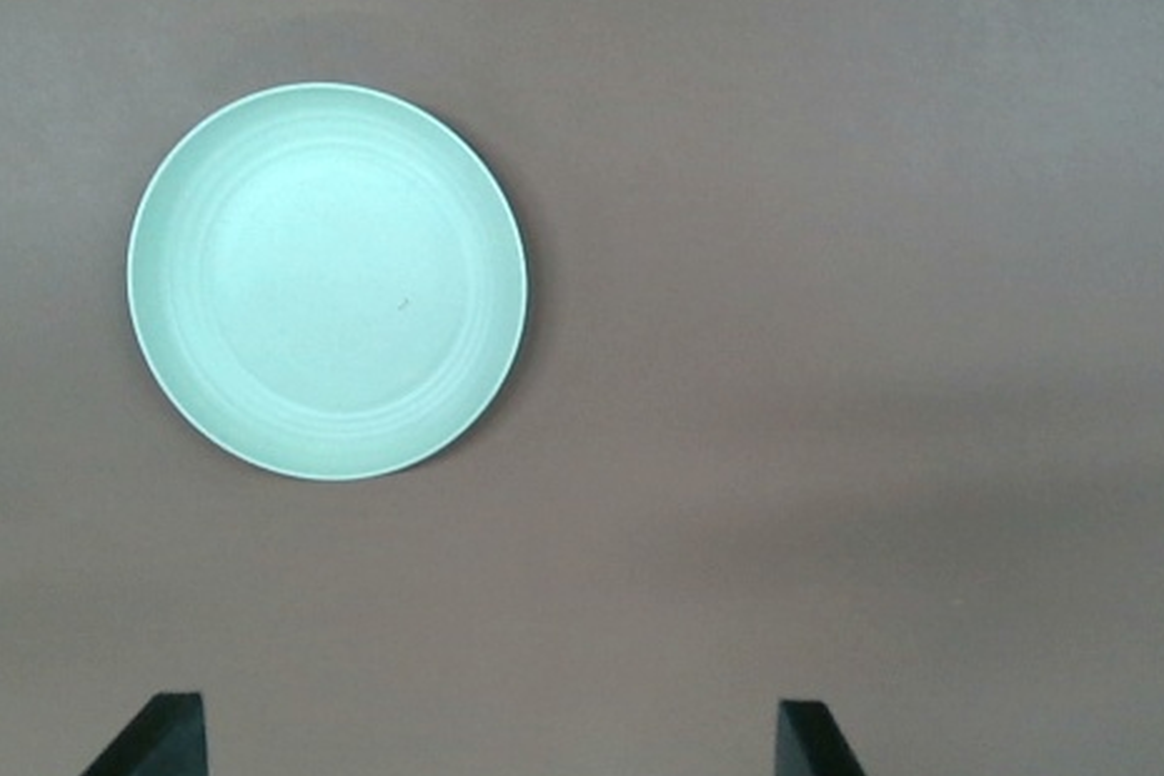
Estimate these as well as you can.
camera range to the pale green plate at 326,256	572 millimeters.
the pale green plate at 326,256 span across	227 millimeters.
